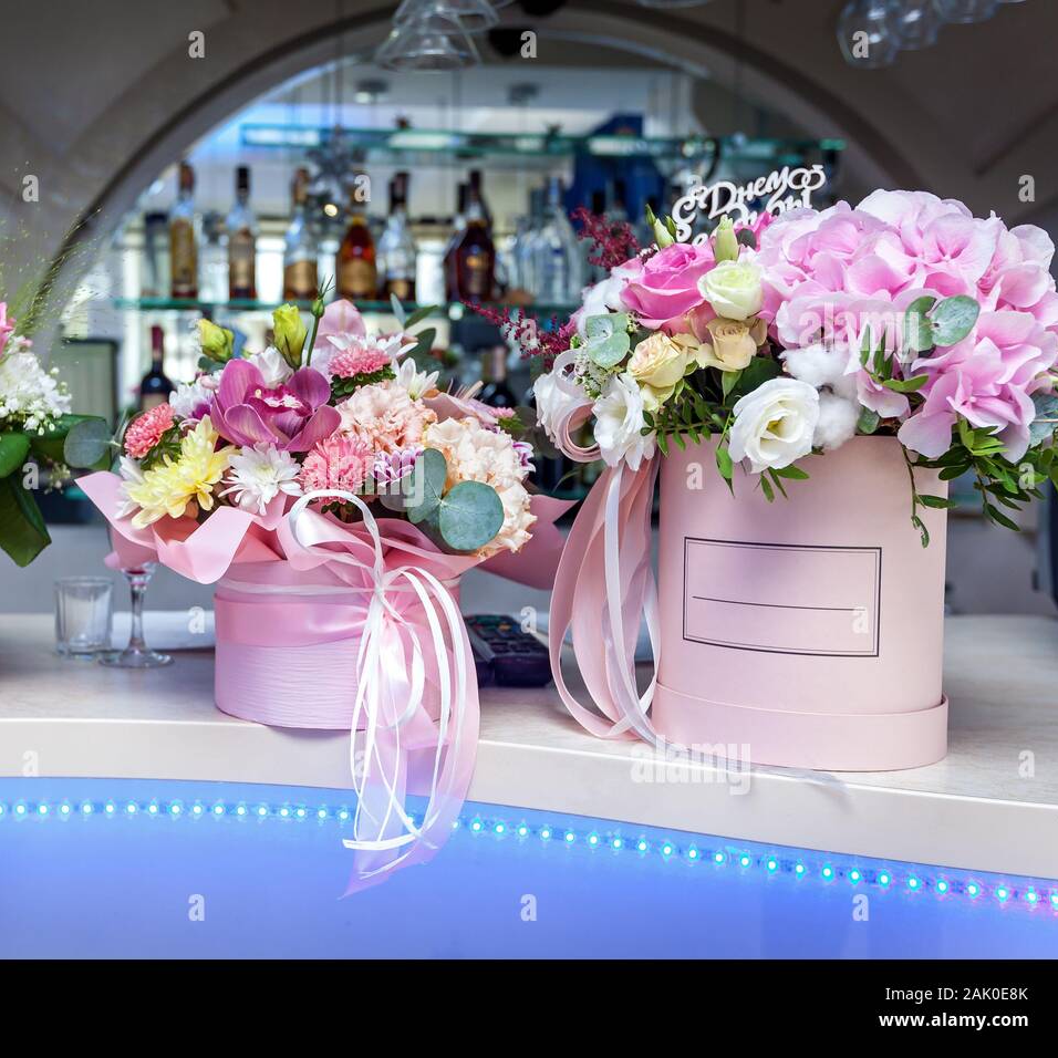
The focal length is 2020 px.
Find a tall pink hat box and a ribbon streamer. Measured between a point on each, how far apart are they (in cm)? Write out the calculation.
Tall pink hat box: at (801, 612), depth ≈ 145.2 cm
Ribbon streamer: at (398, 694), depth ≈ 151.2 cm
Gap in the image plane ≈ 29.5 cm
Depth gap = 151.2 - 145.2 = 6.0 cm
Distance = √(gap in the image plane² + depth gap²) = √(29.5² + 6.0²) = 30.1 cm
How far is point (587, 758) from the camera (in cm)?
151.5
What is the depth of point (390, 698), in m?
1.51
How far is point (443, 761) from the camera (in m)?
1.54
